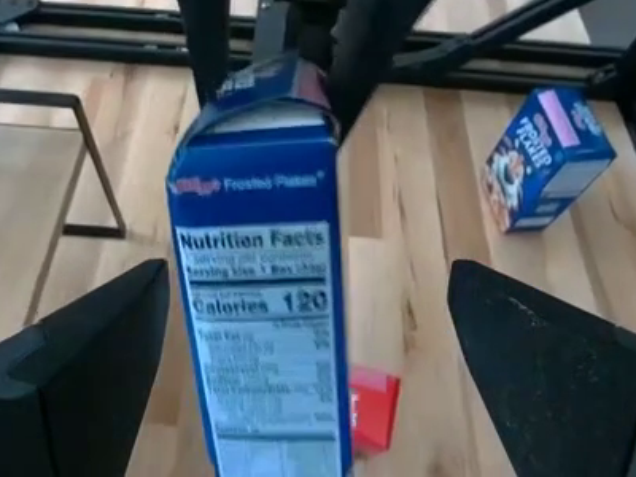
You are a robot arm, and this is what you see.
Is the red box @ (372, 383) on the gripper's right or left side?
Right!

which way in the cam pic up or down so the jaws face the red box @ (372, 383)
Go down.

